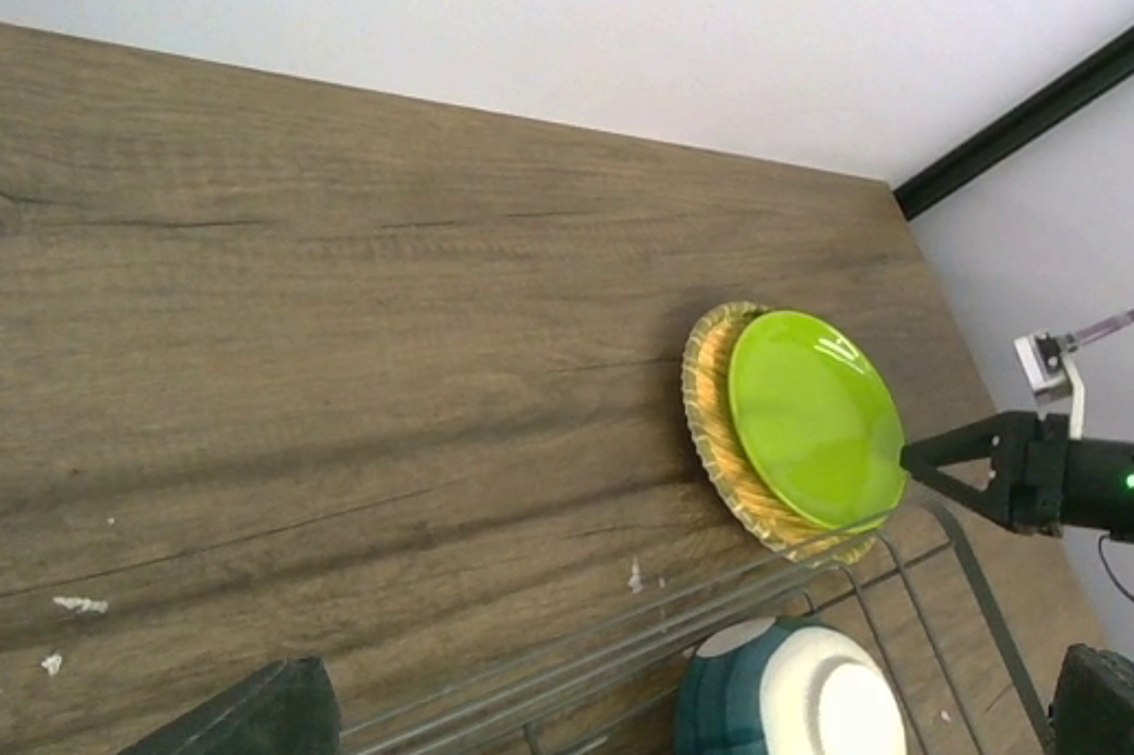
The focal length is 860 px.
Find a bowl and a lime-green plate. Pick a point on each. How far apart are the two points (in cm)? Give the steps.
Bowl: at (791, 727), depth: about 35.6 cm
Lime-green plate: at (815, 410), depth: about 58.0 cm
Offset across the image: about 13.5 cm
Depth offset = 58.0 - 35.6 = 22.4 cm
Straight-line distance = sqrt(offset across the image^2 + depth offset^2) = sqrt(13.5^2 + 22.4^2) = 26.2 cm
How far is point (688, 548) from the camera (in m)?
0.467
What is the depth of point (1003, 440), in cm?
52.2
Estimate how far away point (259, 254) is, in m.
0.370
